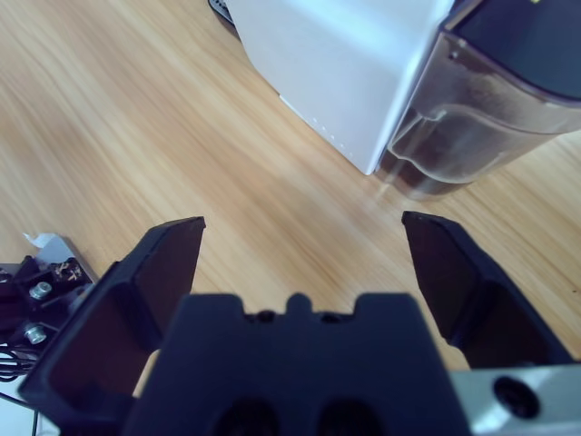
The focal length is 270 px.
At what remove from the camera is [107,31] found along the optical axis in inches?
12.64

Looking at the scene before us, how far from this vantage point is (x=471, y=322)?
0.085 metres

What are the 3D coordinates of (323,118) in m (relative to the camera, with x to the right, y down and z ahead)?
(0.022, -0.097, 0.233)

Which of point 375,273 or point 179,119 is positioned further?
point 179,119

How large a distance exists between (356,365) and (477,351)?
6.1cm

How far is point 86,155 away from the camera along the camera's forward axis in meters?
0.303

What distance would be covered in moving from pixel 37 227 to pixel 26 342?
0.427ft

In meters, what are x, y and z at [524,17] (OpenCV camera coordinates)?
(0.081, -0.076, 0.092)

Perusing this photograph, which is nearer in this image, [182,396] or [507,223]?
[182,396]

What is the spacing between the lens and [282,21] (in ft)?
0.544

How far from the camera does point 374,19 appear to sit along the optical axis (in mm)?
114

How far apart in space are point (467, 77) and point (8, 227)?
45.6cm

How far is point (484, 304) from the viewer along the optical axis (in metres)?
0.080

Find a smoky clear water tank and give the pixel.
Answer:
(481, 109)

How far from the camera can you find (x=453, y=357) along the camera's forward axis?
236mm

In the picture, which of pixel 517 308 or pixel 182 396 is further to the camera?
pixel 517 308

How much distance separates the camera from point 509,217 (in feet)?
0.792
